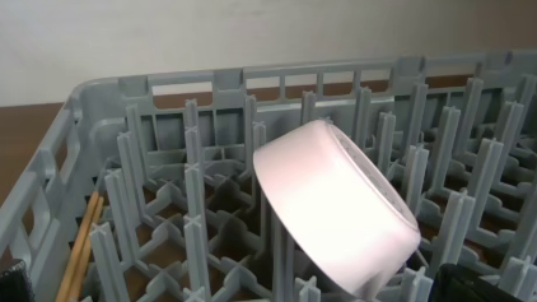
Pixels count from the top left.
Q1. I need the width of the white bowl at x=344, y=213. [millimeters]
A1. About 99 millimeters across.

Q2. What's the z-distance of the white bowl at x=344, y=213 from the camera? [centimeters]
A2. Approximately 22.0 centimeters.

